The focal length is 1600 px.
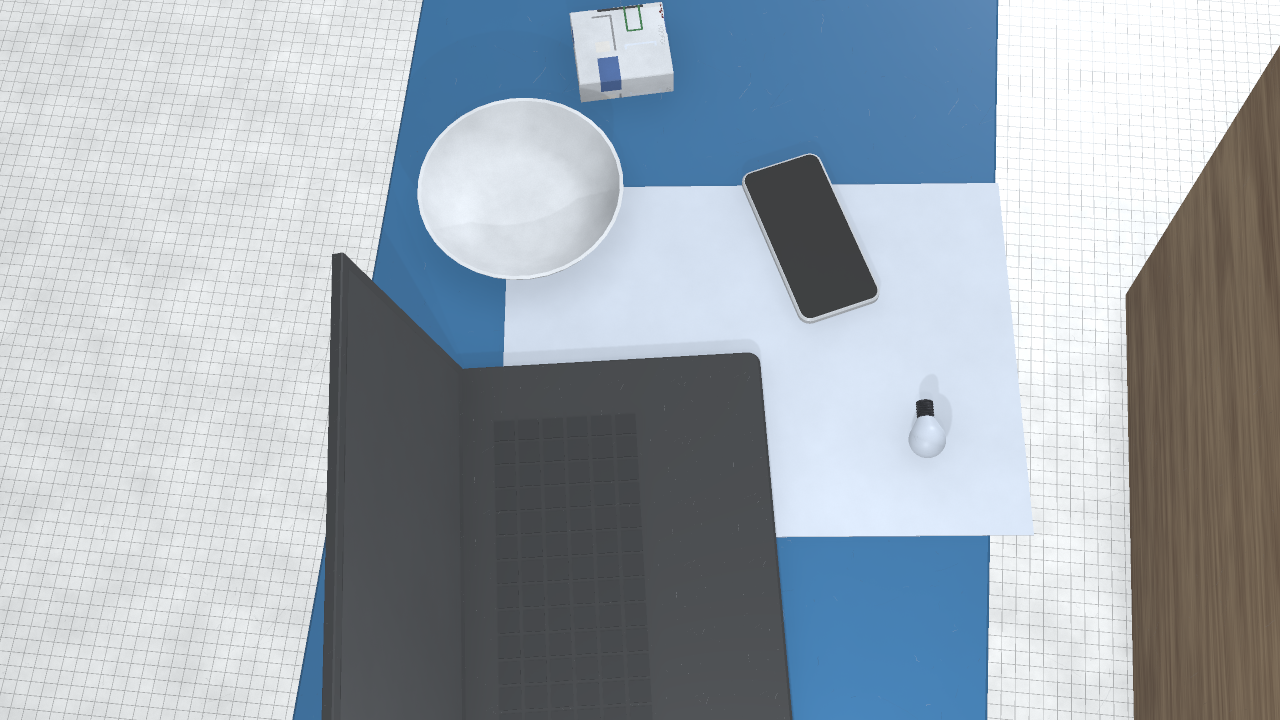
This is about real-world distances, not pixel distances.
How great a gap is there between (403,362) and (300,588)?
0.96m

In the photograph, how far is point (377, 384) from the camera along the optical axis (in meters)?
1.10

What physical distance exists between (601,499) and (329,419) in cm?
26.9

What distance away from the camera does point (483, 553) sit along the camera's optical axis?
3.980 ft

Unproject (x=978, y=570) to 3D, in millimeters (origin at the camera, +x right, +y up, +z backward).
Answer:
(257, -160, -1215)

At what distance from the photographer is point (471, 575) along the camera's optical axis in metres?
1.21

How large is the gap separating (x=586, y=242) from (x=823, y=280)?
19.6 centimetres

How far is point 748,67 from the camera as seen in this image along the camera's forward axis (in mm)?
1392

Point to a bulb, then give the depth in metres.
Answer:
[926,432], 1.227 metres

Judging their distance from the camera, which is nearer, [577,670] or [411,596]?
[411,596]

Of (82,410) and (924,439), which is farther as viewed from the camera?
(82,410)

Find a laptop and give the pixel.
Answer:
(544, 533)

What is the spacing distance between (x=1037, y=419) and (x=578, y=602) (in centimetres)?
107.7

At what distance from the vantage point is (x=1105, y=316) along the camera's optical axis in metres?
2.16

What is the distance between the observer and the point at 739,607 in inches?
46.99

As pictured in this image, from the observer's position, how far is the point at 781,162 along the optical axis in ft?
4.41

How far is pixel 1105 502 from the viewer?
2.06m

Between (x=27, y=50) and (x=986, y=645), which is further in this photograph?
(x=27, y=50)

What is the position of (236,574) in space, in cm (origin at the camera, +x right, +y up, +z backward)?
(-51.6, -27.4, -204.3)
